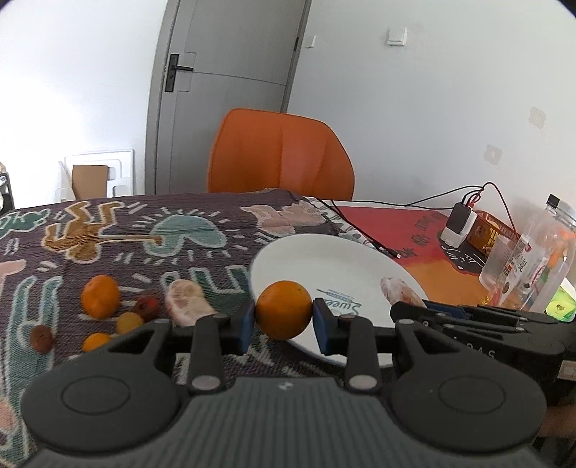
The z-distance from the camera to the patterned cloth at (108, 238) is 30 cm.
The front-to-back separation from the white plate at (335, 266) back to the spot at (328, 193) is 49 cm.
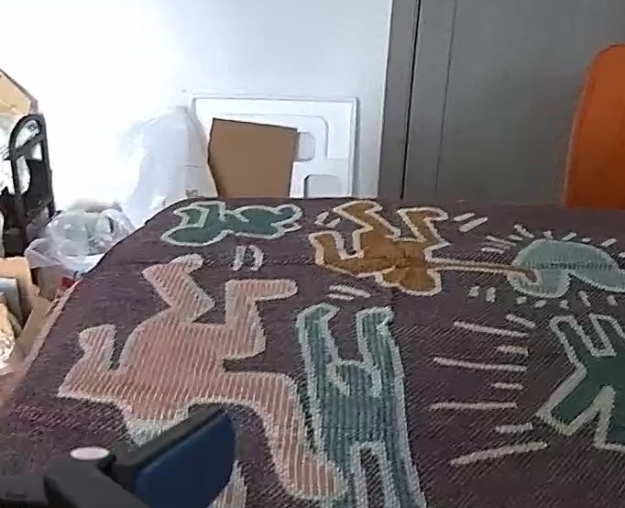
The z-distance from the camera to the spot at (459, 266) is 57 cm.
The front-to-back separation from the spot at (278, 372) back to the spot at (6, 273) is 93 cm.
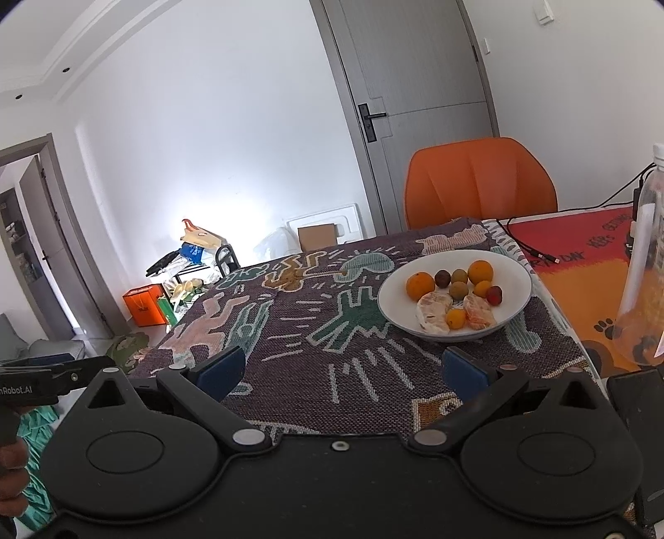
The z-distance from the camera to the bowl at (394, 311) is 39 cm.
